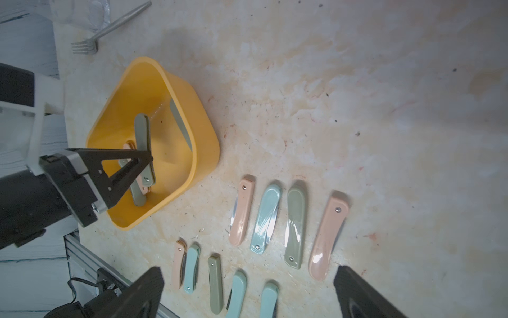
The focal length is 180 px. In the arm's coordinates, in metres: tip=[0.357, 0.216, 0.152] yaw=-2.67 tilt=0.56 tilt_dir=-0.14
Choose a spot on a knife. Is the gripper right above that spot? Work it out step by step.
Knife: at (337, 209)
Where the gripper would land: (302, 198)
Offset right in the picture ≈ 0.038 m
Offset up in the picture ≈ -0.007 m
Picture right, in the arm's axes = (cos(yaw), sin(yaw)) = (cos(-2.67), sin(-2.67)) = (-0.891, -0.454)
Picture up, in the arm's axes = (-sin(yaw), cos(yaw)) = (0.454, -0.891)
Move = offset right · picture right + offset up · picture up = 0.038 · (-0.891, -0.454) + (-0.007) · (0.454, -0.891) = (-0.037, -0.011) m
New position = tip + move = (0.357, 0.216) + (-0.037, -0.011) = (0.320, 0.205) m
Length of the move = √((-0.037)² + (-0.011)²) = 0.039 m
Lined up (within 0.02 m)? 0.039 ≥ 0.02, so no
